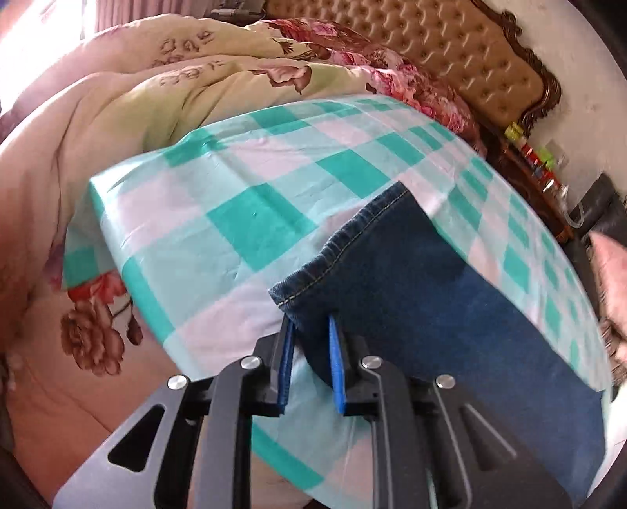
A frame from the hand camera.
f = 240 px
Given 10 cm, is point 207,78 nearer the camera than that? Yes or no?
No.
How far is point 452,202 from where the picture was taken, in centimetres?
Around 25.7 cm.
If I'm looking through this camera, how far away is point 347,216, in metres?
Around 0.186 m.
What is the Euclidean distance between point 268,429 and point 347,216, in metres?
Around 0.156 m.
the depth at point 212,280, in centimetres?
Around 13.2 cm.
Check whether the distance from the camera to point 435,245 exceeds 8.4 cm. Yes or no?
Yes.
